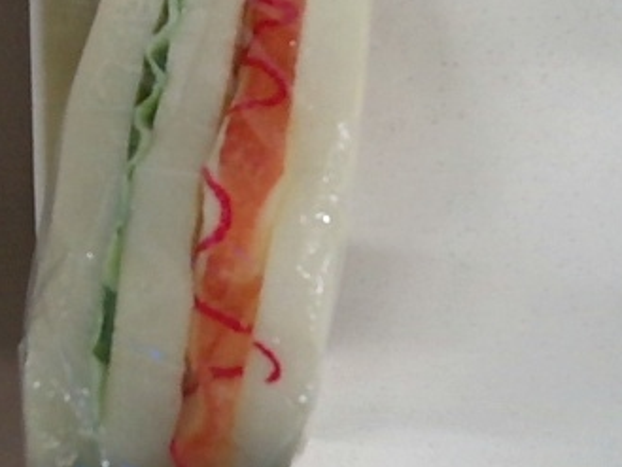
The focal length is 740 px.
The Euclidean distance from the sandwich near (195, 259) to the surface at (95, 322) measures 20 millimetres.
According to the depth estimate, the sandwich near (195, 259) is 128 millimetres from the camera.
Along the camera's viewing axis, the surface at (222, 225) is 128 millimetres out.
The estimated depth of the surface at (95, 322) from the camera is 125 millimetres.
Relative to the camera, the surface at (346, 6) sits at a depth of 140 millimetres.
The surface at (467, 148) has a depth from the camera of 173 millimetres.
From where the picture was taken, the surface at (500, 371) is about 209 millimetres away.
